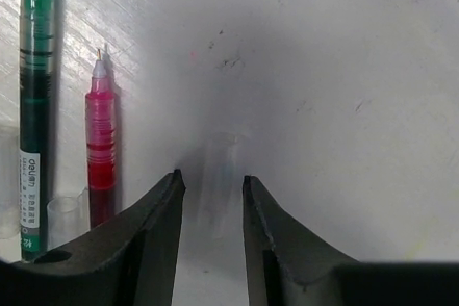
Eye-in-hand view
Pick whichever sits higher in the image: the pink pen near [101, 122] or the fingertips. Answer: The pink pen near [101, 122]
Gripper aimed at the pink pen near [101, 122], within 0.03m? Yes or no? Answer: No
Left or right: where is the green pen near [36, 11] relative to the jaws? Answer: Left
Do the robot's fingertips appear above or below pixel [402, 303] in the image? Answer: Above
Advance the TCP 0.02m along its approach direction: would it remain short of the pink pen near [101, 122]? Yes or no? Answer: No
